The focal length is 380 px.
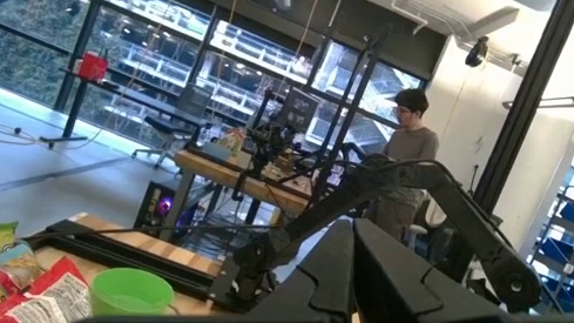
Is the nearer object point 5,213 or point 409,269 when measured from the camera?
point 409,269

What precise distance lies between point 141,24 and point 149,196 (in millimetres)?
2470

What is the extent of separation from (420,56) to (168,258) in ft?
13.862

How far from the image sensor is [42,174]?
124.63 inches

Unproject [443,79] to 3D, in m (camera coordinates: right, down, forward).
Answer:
(1.793, -0.943, 4.215)

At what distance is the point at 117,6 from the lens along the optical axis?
13.905 feet

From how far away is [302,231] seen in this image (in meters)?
0.683

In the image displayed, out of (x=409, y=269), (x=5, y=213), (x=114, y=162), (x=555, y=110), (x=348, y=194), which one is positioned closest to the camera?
(x=409, y=269)

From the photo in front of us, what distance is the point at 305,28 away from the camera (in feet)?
13.888

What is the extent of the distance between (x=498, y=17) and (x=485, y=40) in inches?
17.72

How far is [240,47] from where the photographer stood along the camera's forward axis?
4242 millimetres

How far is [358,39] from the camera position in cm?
430.9

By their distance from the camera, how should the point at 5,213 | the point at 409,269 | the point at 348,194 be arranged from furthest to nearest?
1. the point at 5,213
2. the point at 348,194
3. the point at 409,269

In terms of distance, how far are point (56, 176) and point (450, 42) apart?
4.113 metres

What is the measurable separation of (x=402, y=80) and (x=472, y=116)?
0.918 meters

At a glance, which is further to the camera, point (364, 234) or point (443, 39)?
point (443, 39)

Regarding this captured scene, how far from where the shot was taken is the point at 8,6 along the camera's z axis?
14.104 feet

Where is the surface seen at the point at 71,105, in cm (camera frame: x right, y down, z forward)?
(-234.2, -61.4, 436.3)

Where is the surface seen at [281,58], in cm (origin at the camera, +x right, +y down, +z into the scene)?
(-5.4, -114.2, 424.3)

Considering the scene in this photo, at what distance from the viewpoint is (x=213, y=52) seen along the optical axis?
4.239m

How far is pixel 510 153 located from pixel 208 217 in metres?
2.481

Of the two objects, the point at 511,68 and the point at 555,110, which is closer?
the point at 555,110

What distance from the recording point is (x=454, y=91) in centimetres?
421.1
